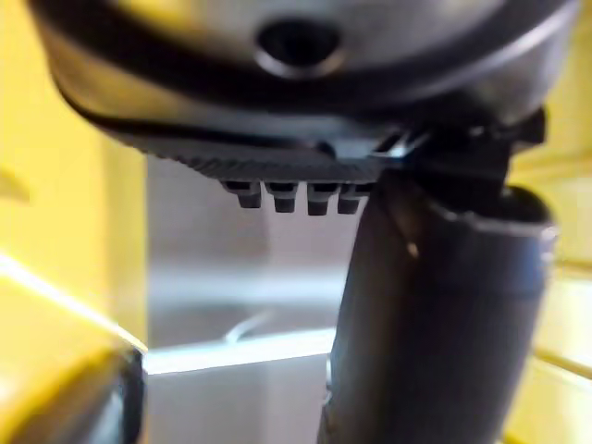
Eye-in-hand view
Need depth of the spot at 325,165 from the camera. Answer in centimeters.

6.2 cm.

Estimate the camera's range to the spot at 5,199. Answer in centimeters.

19.1 cm.

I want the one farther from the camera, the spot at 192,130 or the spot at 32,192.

The spot at 32,192.

